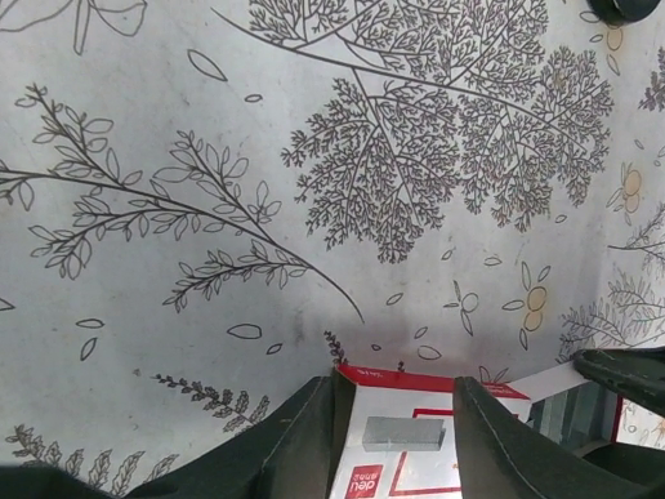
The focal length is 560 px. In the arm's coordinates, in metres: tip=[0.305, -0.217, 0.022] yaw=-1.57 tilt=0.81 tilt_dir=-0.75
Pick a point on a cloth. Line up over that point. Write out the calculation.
Cloth: at (200, 195)
Spot straight below the gripper: (394, 381)
Error right in the picture ≈ -0.042 m
Error up in the picture ≈ 0.050 m
Picture right, in the arm's axes = (cos(yaw), sin(yaw)) = (cos(-1.57), sin(-1.57)) = (0.001, -1.000)
Picture up, in the arm's axes = (-sin(yaw), cos(yaw)) = (1.000, 0.001)
Move = error right × picture right + error up × picture up = -0.042 × (0.001, -1.000) + 0.050 × (1.000, 0.001) = (0.050, 0.042) m
New position = tip + move = (0.305, -0.217) + (0.050, 0.042) = (0.355, -0.175) m
Distance to move = √(0.050² + 0.042²) = 0.065 m
Lined up to begin with (within 0.02 m)? 0.065 ≥ 0.02, so no
